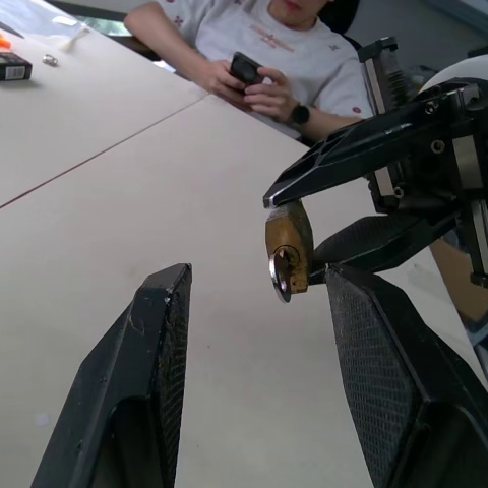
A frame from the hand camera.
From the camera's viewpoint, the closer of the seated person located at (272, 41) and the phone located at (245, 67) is the phone.
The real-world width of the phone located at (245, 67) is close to 7 centimeters.
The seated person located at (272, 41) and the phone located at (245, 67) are 23 centimeters apart.
